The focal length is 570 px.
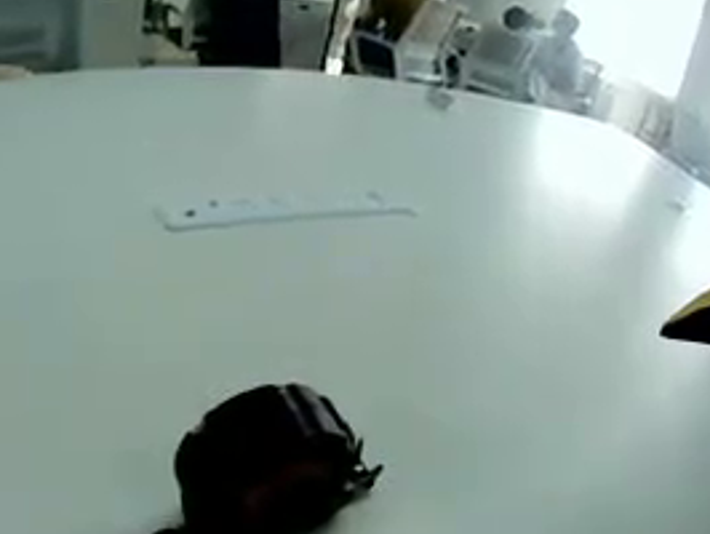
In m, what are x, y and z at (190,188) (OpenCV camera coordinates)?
(-0.174, -0.088, 0.594)

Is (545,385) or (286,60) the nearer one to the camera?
(545,385)

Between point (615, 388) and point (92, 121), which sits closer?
point (615, 388)

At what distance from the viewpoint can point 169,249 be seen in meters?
0.484

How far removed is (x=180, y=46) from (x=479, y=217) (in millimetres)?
2995

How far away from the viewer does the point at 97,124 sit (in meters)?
0.704

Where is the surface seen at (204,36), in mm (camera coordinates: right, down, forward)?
(-797, -1340, 2983)

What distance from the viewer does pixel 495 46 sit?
12.461 feet

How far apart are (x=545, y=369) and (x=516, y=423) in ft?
0.290

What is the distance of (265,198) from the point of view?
61.1 centimetres

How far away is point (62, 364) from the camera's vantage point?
0.338m

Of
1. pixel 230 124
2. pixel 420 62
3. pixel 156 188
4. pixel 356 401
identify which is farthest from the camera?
pixel 420 62

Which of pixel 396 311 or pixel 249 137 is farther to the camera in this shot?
pixel 249 137

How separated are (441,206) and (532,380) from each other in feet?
1.025

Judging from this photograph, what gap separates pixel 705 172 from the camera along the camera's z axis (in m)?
3.982

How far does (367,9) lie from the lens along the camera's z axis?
3259mm

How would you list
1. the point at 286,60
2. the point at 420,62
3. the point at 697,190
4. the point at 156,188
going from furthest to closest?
the point at 286,60 → the point at 420,62 → the point at 697,190 → the point at 156,188

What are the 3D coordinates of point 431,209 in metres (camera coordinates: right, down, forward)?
(0.095, -0.072, 0.701)

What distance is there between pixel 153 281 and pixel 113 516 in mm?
218

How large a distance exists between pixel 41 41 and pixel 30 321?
848 mm

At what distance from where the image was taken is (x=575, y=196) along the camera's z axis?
0.952 meters

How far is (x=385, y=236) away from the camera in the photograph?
0.604 m

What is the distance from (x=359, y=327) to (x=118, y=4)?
9.977 feet
